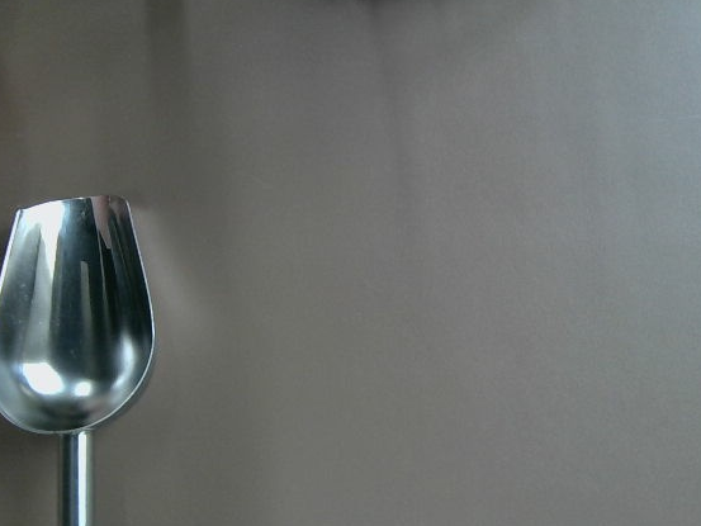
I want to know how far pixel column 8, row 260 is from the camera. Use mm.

357 millimetres

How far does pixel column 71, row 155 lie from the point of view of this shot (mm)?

388 millimetres

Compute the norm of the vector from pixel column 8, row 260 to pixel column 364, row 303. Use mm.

219 millimetres

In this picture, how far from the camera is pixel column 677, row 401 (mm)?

369 millimetres

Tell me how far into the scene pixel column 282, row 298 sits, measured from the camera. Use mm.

377 millimetres

